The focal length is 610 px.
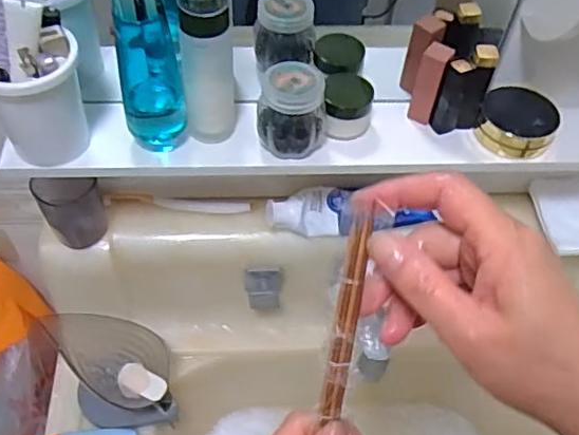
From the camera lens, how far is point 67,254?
660mm

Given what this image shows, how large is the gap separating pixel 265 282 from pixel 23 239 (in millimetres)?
321

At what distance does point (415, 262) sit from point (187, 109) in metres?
0.340

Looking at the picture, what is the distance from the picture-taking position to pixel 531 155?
58.7cm

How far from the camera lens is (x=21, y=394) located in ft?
2.685

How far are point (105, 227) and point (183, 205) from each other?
8.8 cm

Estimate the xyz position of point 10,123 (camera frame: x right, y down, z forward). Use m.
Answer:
(-0.234, -0.079, 0.515)

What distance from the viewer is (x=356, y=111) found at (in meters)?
0.566

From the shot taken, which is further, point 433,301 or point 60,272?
point 60,272

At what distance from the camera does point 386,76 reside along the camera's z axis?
63.3 centimetres

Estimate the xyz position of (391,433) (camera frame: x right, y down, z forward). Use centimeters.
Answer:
(13.6, 28.9, 79.9)

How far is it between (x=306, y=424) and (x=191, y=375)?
1.589 feet

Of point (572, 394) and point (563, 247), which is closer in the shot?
point (572, 394)

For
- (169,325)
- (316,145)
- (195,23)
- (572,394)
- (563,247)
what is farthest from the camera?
(169,325)

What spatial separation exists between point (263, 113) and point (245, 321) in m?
0.326

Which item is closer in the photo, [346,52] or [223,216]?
[346,52]

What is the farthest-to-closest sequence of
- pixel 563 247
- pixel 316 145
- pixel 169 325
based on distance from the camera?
pixel 169 325 > pixel 563 247 > pixel 316 145

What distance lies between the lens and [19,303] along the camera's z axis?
2.620ft

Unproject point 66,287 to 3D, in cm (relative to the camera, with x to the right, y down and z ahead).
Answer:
(-25.1, 7.9, 67.9)

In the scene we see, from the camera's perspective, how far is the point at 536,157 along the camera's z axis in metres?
0.579

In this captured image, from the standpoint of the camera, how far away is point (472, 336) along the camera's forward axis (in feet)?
0.819

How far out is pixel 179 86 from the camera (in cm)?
54.2

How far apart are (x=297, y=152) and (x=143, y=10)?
0.593 ft
